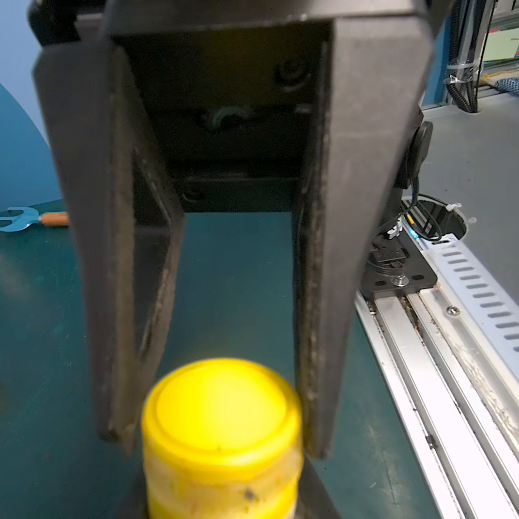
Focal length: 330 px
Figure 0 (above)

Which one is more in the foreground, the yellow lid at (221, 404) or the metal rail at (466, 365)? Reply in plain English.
Should be the yellow lid.

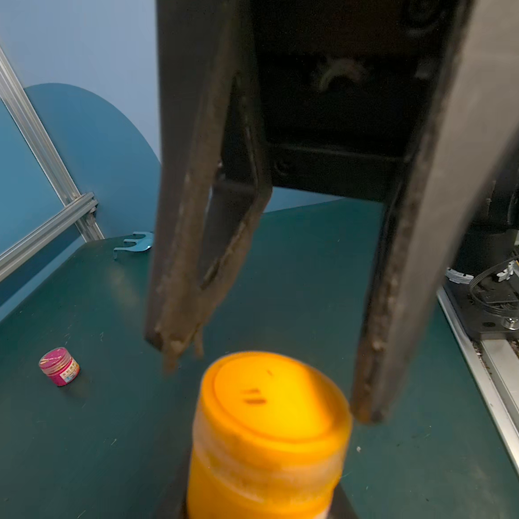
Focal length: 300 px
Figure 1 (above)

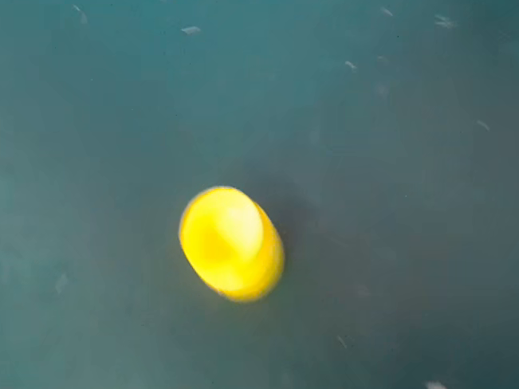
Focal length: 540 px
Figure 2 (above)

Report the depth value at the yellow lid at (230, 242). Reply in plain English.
It's roughly 0.186 m from the lens.

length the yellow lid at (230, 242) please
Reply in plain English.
Somewhere around 0.043 m.

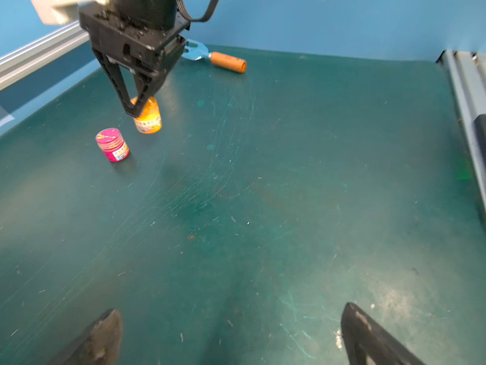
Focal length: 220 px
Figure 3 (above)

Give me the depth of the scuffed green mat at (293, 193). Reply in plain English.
The depth is 0.266 m.

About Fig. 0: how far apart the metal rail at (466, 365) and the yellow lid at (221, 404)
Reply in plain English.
approx 0.282 m

